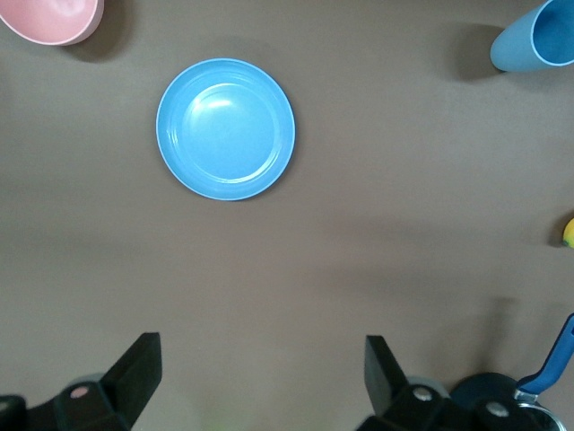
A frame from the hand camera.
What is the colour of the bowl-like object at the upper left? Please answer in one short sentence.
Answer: The object is pink.
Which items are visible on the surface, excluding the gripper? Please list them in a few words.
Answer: Plate, cup, bowl-like object, blue-handled utensil, partly visible yellow object
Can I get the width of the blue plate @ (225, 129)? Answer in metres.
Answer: ~0.200 m.
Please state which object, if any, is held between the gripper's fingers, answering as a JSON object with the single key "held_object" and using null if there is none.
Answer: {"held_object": null}
